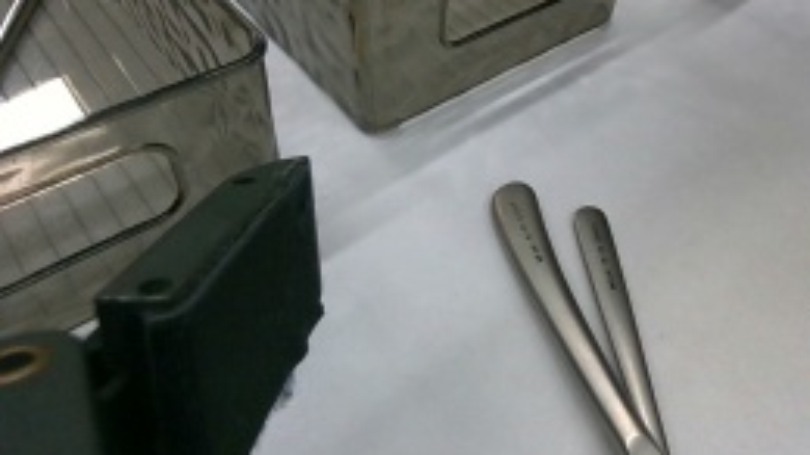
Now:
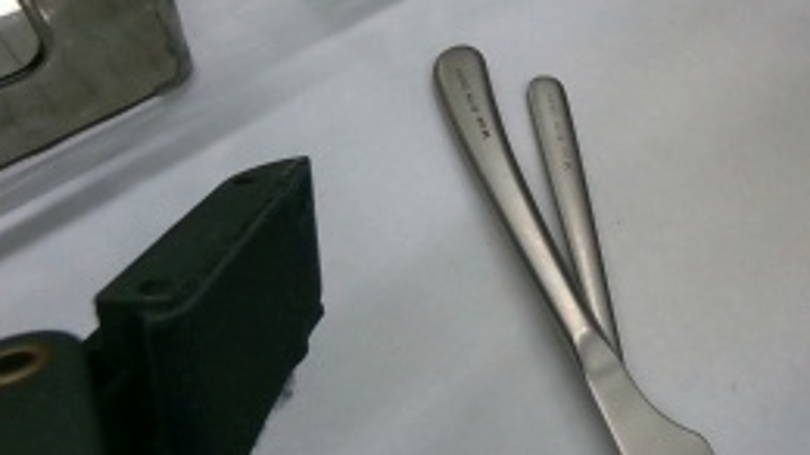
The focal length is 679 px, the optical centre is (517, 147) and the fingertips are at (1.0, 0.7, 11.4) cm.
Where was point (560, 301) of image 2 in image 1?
[610, 407]
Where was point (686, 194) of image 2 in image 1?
[723, 309]
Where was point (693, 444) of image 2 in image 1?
out of view
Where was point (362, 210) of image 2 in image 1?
[433, 328]
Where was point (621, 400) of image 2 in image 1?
out of view
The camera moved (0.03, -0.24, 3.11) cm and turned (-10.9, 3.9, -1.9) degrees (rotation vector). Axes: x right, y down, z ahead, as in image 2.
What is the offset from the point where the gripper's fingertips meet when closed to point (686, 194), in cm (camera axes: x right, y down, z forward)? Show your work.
Match in image 1: (723, 309)
Lens distortion: small
Corrected for the turn = (723, 309) rotated by (10.9, -3.9, 1.9) degrees = (665, 181)
Shift in x = 665 - 686 = -21 px
Pixels from centre = 665 - 517 = 148 px
Depth = (focal length · move right - pixels from centre · move ahead) / shift = (679 · 0.03 - 148 · 3.11) / (-21) = (20.37 - 460.28) / (-21) = -439.91 / (-21) = 20.9 cm
Right of the camera = (x - centre x) · depth / focal length = (686 - 517) · 20.9 / 679 = 5.2 cm
Down from the camera = (y - centre y) · depth / focal length = (194 - 147) · 20.9 / 679 = 1.4 cm
From the fingertips = (right, down, depth) - fingertips = (5.2, 1.4, 20.9) - (1.0, 0.7, 11.4) = (4.2, 0.7, 9.5) cm
Between the fingers? no
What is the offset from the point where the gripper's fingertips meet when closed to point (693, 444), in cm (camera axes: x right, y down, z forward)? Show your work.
Match in image 1: out of view, so can't triangulate
Depth ≈ 16.6 cm
Right of the camera = (x - centre x) · depth / focal length = (693 - 517) · 16.6 / 679 = 4.3 cm
Down from the camera = (y - centre y) · depth / focal length = (444 - 147) · 16.6 / 679 = 7.3 cm
From the fingertips = (right, down, depth) - fingertips = (4.3, 7.3, 16.6) - (1.0, 0.7, 11.4) = (3.3, 6.6, 5.2) cm
Between the fingers? no
